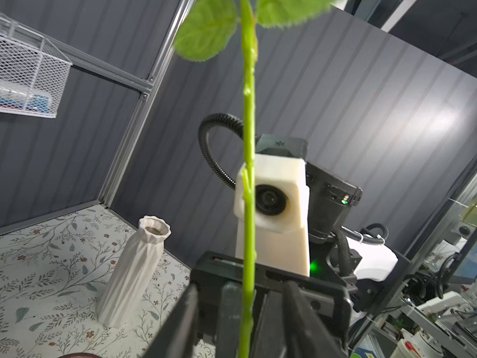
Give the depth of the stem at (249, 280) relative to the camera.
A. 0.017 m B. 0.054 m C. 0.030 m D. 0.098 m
D
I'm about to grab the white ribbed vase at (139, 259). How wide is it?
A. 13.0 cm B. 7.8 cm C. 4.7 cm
B
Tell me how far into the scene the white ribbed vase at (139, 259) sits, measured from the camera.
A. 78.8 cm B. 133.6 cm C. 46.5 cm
C
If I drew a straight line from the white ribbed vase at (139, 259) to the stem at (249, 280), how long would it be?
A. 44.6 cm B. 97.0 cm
A
